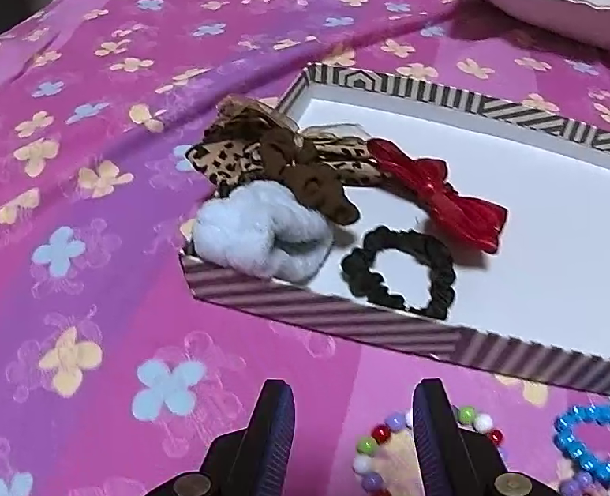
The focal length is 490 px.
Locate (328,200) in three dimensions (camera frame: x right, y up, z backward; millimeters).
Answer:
(13, 26, -260)

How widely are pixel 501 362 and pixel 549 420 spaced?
0.142ft

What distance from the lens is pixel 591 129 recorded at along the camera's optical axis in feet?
1.116

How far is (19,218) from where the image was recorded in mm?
311

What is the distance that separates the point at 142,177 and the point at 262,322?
0.159 metres

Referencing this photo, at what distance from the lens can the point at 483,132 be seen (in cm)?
38.0

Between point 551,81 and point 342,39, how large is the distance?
0.236 metres

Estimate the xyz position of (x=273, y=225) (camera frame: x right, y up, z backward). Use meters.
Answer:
(-0.015, 0.010, -0.223)

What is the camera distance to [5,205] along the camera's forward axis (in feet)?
1.029

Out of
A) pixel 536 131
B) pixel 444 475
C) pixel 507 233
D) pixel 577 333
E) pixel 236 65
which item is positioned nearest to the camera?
pixel 444 475

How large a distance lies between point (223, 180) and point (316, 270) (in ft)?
0.240

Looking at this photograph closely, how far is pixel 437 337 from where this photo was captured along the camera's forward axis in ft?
0.741

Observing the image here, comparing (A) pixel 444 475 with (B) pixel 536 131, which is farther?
(B) pixel 536 131

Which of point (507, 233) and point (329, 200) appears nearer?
point (329, 200)

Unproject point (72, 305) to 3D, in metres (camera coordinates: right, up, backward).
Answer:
(-0.141, -0.033, -0.269)

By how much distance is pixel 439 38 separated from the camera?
52.3cm

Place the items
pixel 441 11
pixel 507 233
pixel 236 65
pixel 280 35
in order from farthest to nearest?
1. pixel 441 11
2. pixel 280 35
3. pixel 236 65
4. pixel 507 233

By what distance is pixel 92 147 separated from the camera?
358mm

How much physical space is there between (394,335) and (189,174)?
0.197 metres

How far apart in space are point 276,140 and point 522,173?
0.196 metres

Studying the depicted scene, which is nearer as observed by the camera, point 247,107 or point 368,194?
point 247,107

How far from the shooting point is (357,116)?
39.3 cm

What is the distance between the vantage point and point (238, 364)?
24.5cm
